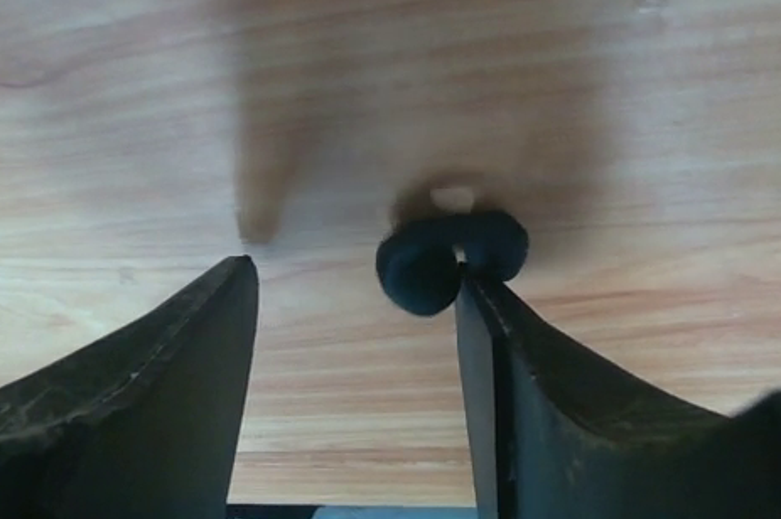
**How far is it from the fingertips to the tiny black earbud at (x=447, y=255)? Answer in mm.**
Around 22 millimeters to the tiny black earbud at (x=447, y=255).

